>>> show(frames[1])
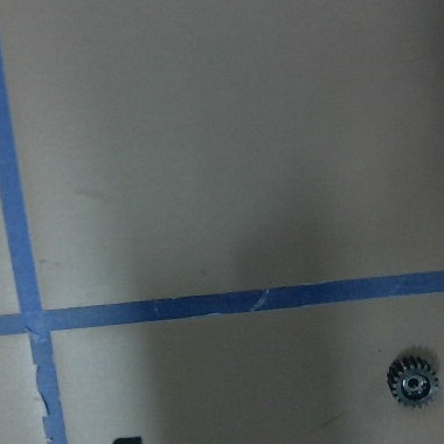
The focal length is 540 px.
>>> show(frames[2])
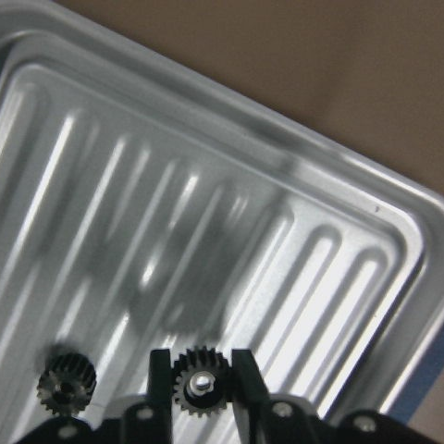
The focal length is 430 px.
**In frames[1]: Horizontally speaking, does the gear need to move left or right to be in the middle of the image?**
Left

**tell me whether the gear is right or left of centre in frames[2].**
Left

